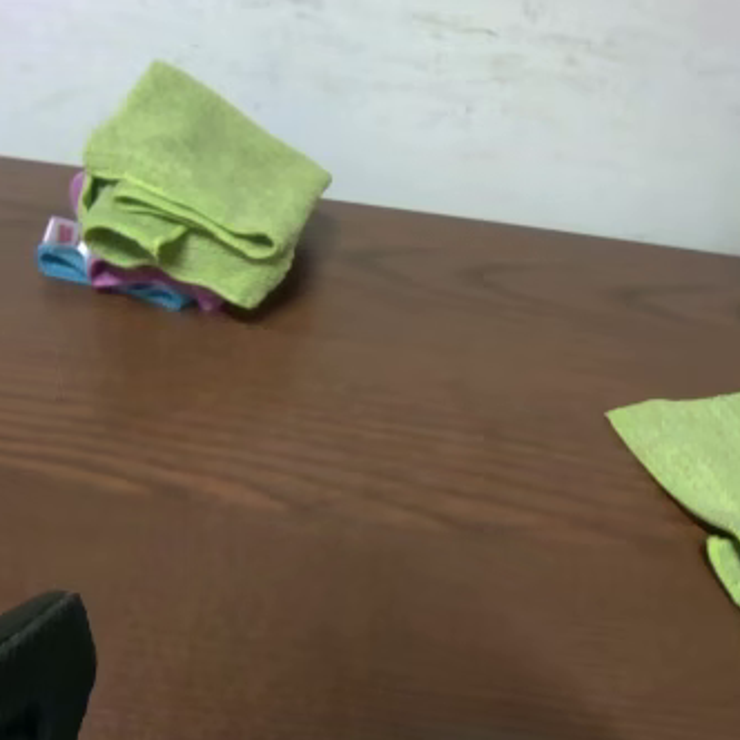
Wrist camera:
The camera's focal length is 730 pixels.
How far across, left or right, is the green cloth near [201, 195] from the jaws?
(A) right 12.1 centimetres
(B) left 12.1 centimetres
B
